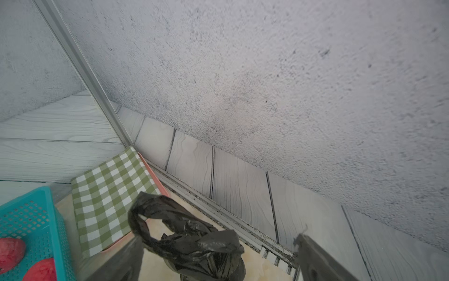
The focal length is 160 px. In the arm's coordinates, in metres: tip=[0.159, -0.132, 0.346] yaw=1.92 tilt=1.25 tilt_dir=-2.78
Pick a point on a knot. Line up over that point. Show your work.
Knot: pixel (192, 242)
Where the gripper would land: (224, 256)
Offset right in the picture ~ -0.025 m
Offset up in the picture ~ 0.006 m
Picture right, in the arm's axes = (cos(yaw), sin(yaw)) = (cos(1.92), sin(1.92)) = (-0.342, 0.940)
Picture up, in the arm's axes = (-sin(yaw), cos(yaw)) = (-0.940, -0.342)
Move = offset right * picture right + offset up * picture up = -0.025 * (-0.342, 0.940) + 0.006 * (-0.940, -0.342) = (0.003, -0.026) m
Goal = tip + move = (0.159, -0.132) + (0.003, -0.026) = (0.162, -0.158) m
Distance to move = sqrt(0.003**2 + (-0.026)**2) = 0.026 m
Lined up to begin with (within 0.02 m)? 0.026 >= 0.02, so no
